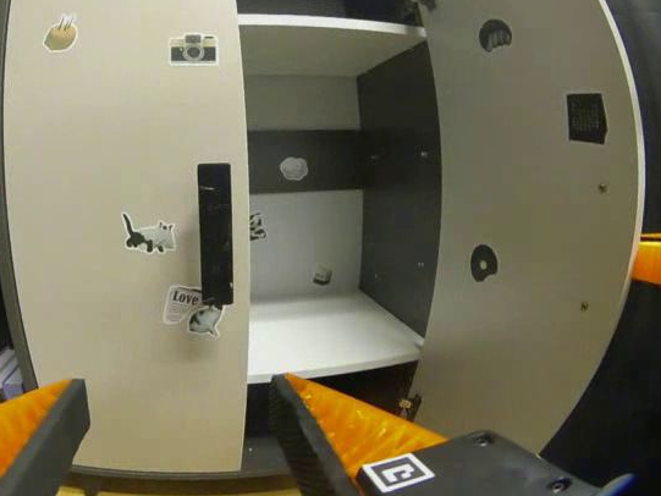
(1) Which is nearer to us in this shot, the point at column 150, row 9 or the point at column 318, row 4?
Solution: The point at column 150, row 9
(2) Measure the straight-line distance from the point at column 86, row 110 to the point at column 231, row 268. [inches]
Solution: About 9.0 inches
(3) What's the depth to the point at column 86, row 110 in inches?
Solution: About 11.8 inches
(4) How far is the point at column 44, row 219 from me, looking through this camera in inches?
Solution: About 12.3 inches
